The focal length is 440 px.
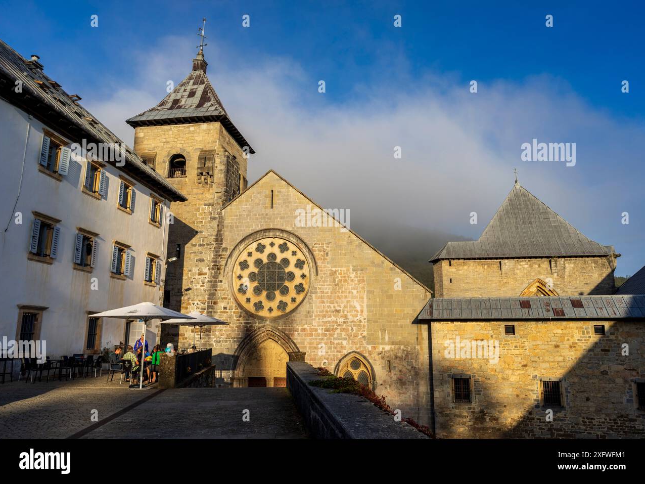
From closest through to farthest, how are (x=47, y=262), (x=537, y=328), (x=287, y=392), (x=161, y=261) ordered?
(x=287, y=392) < (x=47, y=262) < (x=537, y=328) < (x=161, y=261)

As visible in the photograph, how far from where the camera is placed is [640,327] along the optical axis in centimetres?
1828

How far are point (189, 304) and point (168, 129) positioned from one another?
37.6ft

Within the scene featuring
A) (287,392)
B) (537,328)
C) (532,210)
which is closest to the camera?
(287,392)

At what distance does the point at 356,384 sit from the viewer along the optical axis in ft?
27.4

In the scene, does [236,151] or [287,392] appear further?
[236,151]

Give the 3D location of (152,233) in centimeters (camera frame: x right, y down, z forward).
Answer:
(-869, -41, 2280)

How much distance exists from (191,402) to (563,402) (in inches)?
596

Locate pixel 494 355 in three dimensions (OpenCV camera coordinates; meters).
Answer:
(7.47, 4.91, 19.30)

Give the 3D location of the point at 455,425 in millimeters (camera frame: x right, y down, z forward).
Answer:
(5614, 7735, 18750)

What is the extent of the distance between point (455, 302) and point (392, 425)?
16.5 m

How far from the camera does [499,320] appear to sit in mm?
19594

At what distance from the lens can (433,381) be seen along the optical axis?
19422 millimetres

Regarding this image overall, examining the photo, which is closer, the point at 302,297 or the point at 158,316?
the point at 158,316

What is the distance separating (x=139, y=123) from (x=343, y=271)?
16.5 m

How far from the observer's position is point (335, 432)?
5.13m

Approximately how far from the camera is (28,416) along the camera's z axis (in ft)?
28.2

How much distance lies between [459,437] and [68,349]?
51.0 ft

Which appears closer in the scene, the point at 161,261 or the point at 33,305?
the point at 33,305

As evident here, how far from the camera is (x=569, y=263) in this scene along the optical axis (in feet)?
81.5

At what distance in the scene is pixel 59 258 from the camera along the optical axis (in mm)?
16234

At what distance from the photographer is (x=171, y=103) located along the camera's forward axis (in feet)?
95.7

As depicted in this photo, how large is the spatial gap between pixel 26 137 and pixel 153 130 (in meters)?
13.3
